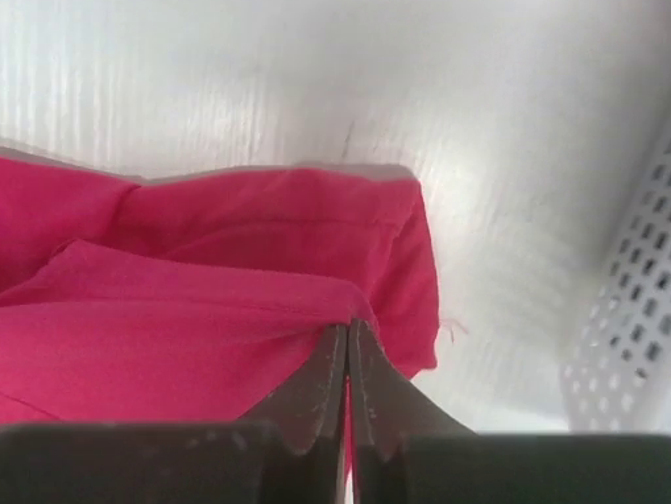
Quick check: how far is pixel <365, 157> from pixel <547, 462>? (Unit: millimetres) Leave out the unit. 194
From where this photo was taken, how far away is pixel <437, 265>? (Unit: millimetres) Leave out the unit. 235
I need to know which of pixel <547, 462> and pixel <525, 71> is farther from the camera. pixel <525, 71>
